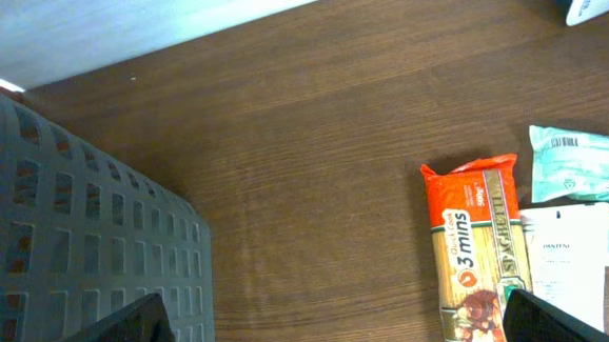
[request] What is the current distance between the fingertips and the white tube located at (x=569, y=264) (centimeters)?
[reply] About 28.4 centimeters straight-line.
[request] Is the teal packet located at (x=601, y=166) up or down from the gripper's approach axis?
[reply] To aim directly at the teal packet located at (x=601, y=166), the end effector must shift, in its own frame, down.
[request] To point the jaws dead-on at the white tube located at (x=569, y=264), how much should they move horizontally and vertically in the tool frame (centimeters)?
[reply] The in-plane displacement from the gripper axis to the white tube located at (x=569, y=264) amounts to 20.1 centimeters to the right and 11.5 centimeters down.
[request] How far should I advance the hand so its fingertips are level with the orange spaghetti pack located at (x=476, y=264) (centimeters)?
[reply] 18.2 centimeters along the approach axis.
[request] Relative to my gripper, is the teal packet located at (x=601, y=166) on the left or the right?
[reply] Right, that's it.
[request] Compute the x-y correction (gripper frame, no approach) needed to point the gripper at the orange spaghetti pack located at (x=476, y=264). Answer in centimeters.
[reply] You'd move 12.8 centimeters to the right and 12.8 centimeters down.
